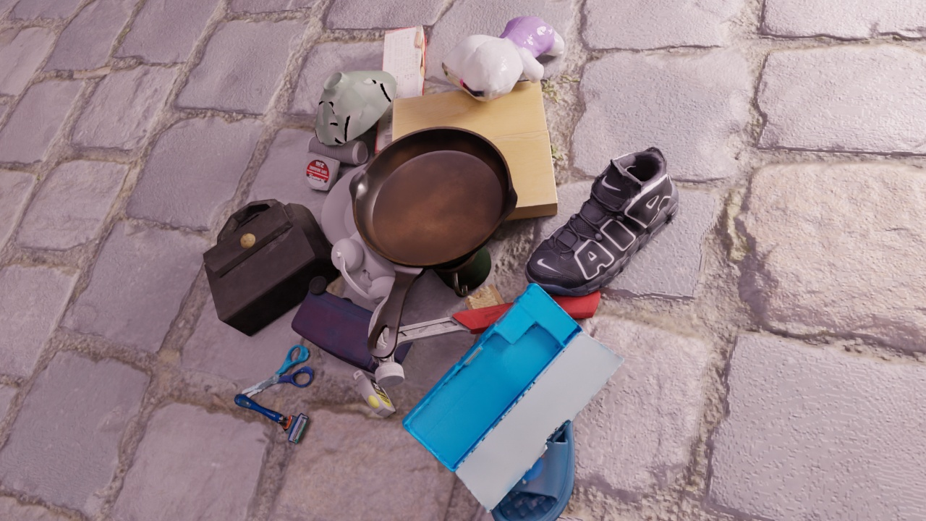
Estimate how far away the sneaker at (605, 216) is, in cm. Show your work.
Edges: (663, 155), (546, 292)
True size parallel to the image plane ≈ 23.6 cm
Apparent size = sqrt((663 - 546)^2 + (292 - 155)^2) = 180 px
Focal length ≈ 660 px
Depth = focal length * true size / apparent size = 660 * 23.6 / 180 = 86.5 cm
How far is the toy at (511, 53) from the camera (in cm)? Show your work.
Edges: (449, 81), (560, 35)
True size parallel to the image plane ≈ 19.4 cm
Apparent size = sqrt((560 - 449)^2 + (81 - 35)^2) = 120 px
Depth = focal length * true size / apparent size = 660 * 19.4 / 120 = 106.7 cm
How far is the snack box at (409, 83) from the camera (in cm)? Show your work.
Edges: (398, 28), (388, 144)
True size parallel to the image plane ≈ 20.6 cm
Apparent size = sqrt((398 - 388)^2 + (144 - 28)^2) = 116 px
Depth = focal length * true size / apparent size = 660 * 20.6 / 116 = 117.2 cm
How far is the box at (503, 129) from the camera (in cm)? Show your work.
Edges: (392, 137), (549, 137)
True size parallel to the image plane ≈ 24.7 cm
Apparent size = 549 - 392 = 157 px
Depth = focal length * true size / apparent size = 660 * 24.7 / 157 = 103.8 cm
